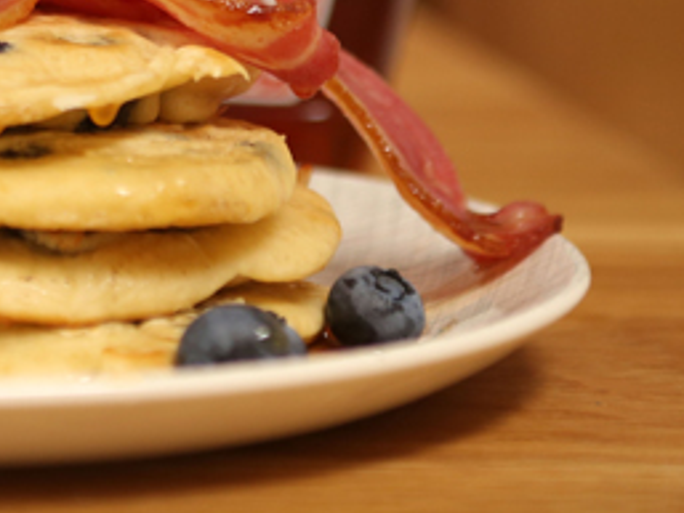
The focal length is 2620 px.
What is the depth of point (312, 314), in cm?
43.5
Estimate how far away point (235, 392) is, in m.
0.352
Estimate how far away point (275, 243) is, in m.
0.436
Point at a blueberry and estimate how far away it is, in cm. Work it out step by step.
Position in the image: (238, 338)
Edges: (182, 341), (296, 333)
Span in the image = √((296 - 182)² + (341 - 333)²) = 114 px
Actual span ≈ 1.7 cm
Distance from the camera = focal length · actual span / span in the image = 2620 · 1.7 / 114 = 39.1 cm
